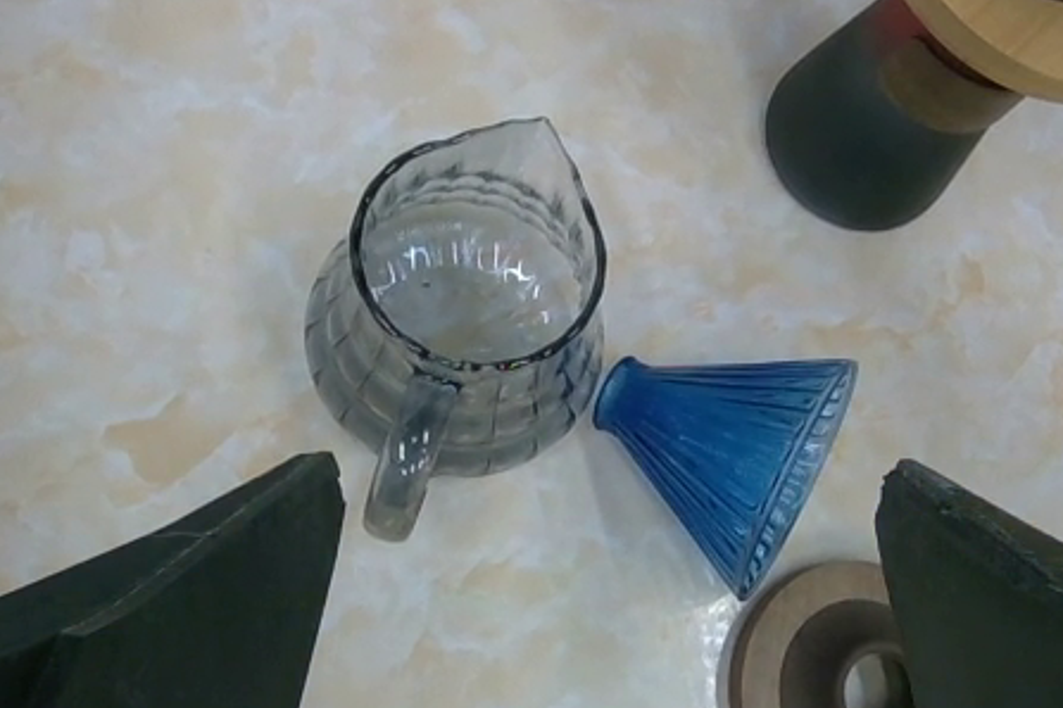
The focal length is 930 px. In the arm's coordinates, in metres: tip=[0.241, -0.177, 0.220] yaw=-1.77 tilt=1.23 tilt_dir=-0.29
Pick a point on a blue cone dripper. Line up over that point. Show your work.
Blue cone dripper: pixel (731, 440)
Where the gripper would land: (466, 604)
Offset right in the picture ≈ 0.081 m
Offset up in the picture ≈ 0.051 m
Picture right, in the arm's axes = (cos(yaw), sin(yaw)) = (cos(-1.77), sin(-1.77)) = (-0.198, -0.980)
Picture up, in the arm's axes = (-sin(yaw), cos(yaw)) = (0.980, -0.198)
Move = offset right × picture right + offset up × picture up = 0.081 × (-0.198, -0.980) + 0.051 × (0.980, -0.198) = (0.034, -0.089) m
Goal = tip + move = (0.241, -0.177) + (0.034, -0.089) = (0.275, -0.266) m
Length of the move = √(0.034² + (-0.089)²) = 0.095 m
Lined up before the move (within 0.02 m)? 0.095 ≥ 0.02, so no
